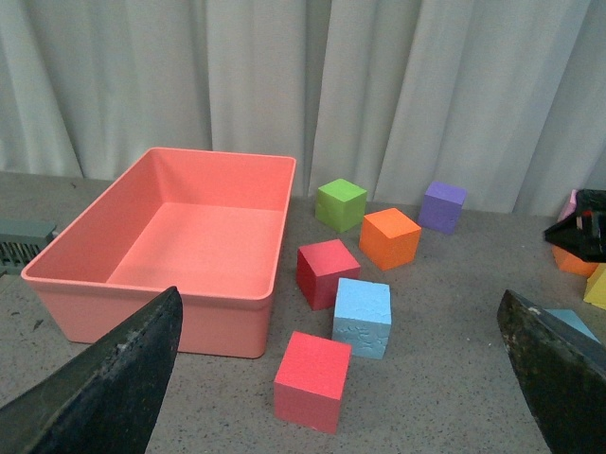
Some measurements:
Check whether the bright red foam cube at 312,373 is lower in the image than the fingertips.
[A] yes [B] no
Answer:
[A]
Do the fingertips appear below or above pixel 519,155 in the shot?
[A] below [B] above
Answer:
[A]
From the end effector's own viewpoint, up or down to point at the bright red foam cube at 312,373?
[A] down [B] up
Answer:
[A]
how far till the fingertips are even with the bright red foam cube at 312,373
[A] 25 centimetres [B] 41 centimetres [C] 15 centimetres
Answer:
[C]
